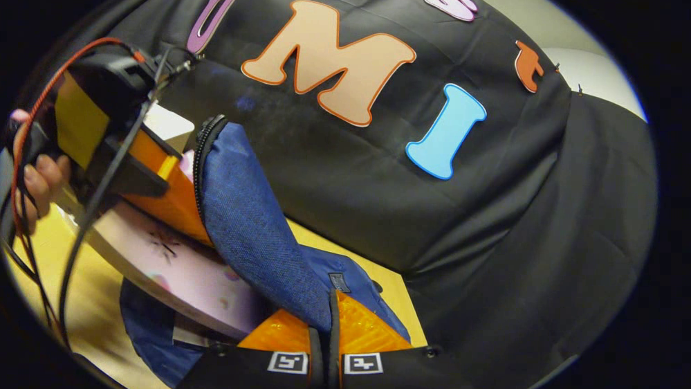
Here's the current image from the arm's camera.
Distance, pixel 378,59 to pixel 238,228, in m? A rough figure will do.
0.56 m

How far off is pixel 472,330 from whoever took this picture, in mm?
630 mm

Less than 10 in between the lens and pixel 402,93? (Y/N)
N

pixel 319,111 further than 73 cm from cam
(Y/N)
N

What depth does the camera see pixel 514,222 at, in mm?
727 mm

